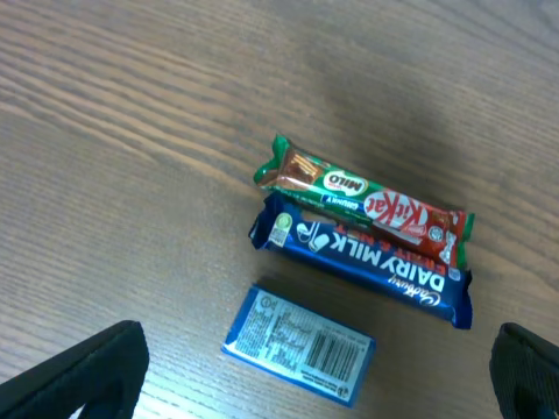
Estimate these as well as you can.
### If the image were flipped only top to bottom, which side of the small blue packet @ <288, 341> would the KitKat bar @ <427, 228> be on, left or right?
A. left B. right
B

### Does nudging the KitKat bar @ <427, 228> on its right side, as the camera sees it, move it farther or closer, relative to the small blue packet @ <288, 341>?
A. farther B. closer
B

### Rotating the picture 90 degrees counterclockwise, which would sit farther left, the KitKat bar @ <427, 228> or the small blue packet @ <288, 341>?
A. the KitKat bar B. the small blue packet
A

